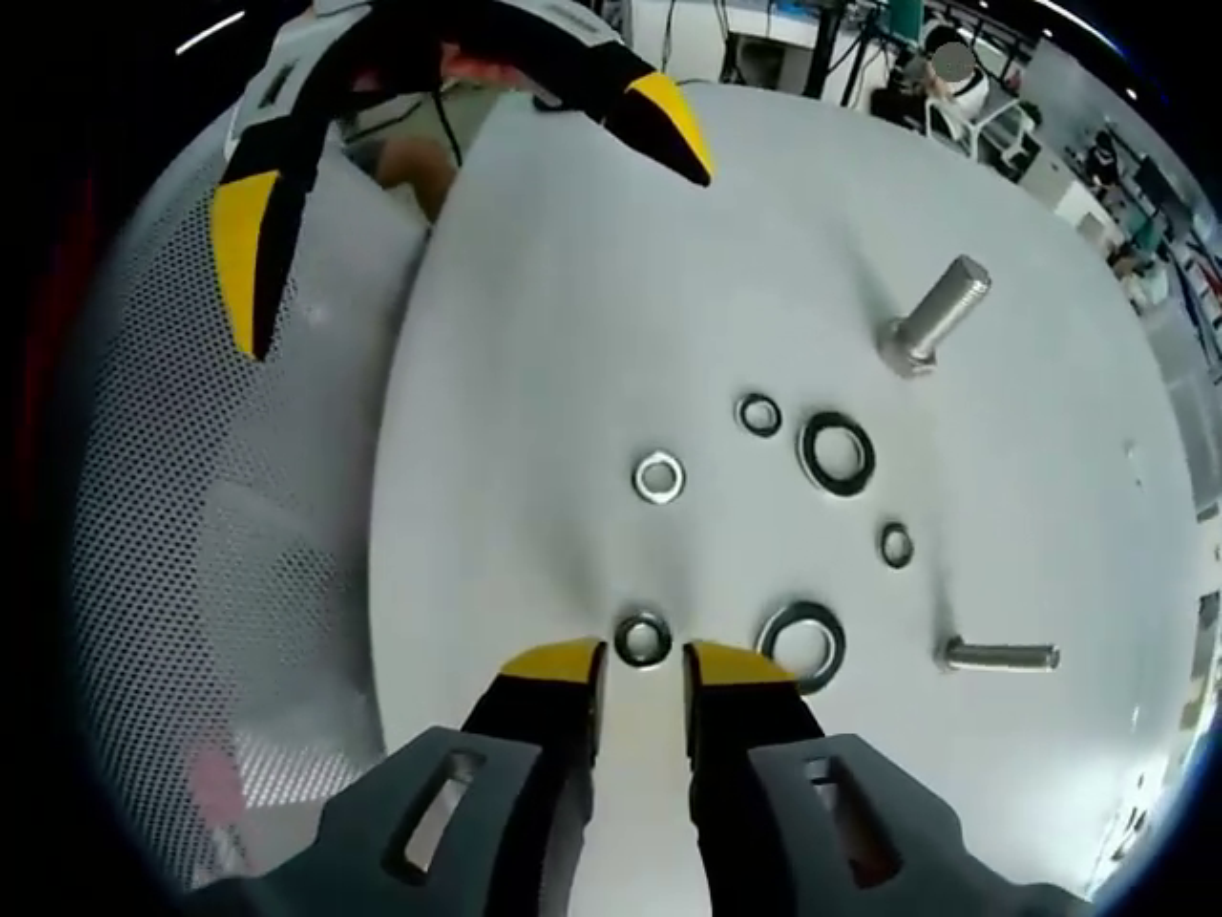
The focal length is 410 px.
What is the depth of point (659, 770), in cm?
11.1
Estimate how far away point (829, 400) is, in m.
0.15
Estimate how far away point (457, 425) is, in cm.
15.5
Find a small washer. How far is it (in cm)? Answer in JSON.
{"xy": [644, 640], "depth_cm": 12.7}
